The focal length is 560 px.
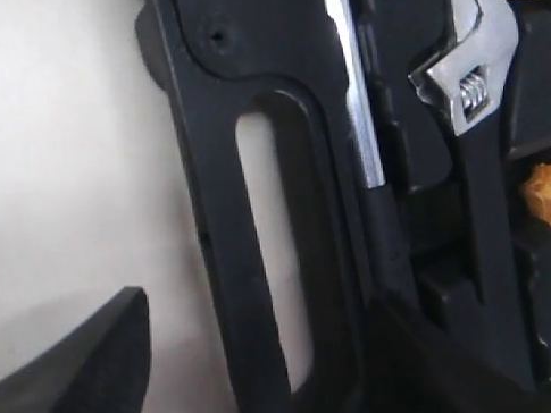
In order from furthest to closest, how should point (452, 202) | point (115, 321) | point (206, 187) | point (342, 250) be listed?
point (452, 202) > point (342, 250) > point (206, 187) > point (115, 321)

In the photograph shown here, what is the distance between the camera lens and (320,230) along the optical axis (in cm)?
17.5

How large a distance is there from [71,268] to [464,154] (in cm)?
13.6

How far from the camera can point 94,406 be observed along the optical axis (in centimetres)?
8.3

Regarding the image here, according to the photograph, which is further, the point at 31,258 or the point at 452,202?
the point at 452,202

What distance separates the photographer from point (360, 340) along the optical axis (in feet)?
0.571

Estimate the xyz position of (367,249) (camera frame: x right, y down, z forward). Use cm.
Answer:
(2.9, 1.3, 17.9)

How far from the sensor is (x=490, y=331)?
207mm

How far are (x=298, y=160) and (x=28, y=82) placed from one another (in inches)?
3.21

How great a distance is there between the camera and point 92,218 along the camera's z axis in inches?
6.19

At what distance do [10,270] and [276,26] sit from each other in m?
0.098

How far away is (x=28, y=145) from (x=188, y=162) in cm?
4.4

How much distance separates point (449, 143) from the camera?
0.657 feet

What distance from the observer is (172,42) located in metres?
0.140

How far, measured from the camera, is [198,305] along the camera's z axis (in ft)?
0.572

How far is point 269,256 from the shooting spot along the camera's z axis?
7.43 inches

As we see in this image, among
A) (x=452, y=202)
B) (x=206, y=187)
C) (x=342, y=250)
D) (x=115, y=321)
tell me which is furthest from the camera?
(x=452, y=202)

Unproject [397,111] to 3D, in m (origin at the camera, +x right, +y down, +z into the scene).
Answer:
(0.040, -0.031, 0.186)

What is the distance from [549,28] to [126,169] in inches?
6.62

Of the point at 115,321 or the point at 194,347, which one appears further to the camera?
the point at 194,347

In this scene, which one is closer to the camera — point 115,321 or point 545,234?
point 115,321

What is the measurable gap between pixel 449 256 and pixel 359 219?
51 mm

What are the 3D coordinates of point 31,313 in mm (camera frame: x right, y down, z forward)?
(-65, 29, 148)
